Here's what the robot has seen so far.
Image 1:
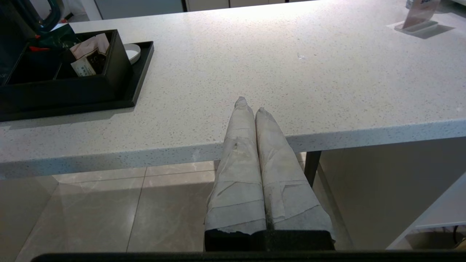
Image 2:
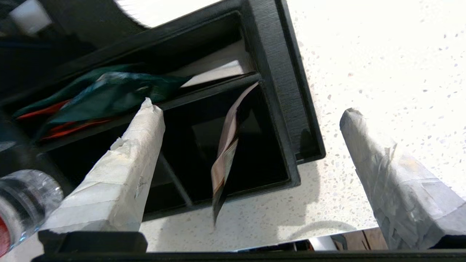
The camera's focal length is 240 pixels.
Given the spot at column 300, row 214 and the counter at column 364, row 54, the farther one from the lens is the spot at column 300, row 214.
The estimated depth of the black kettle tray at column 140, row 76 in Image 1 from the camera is 18 inches.
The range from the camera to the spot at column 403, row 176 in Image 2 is 3 inches.
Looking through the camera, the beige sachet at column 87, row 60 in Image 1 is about 16 inches away.
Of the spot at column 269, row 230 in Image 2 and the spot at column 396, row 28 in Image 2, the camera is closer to the spot at column 396, row 28 in Image 2.
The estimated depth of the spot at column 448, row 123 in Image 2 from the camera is 8 inches.
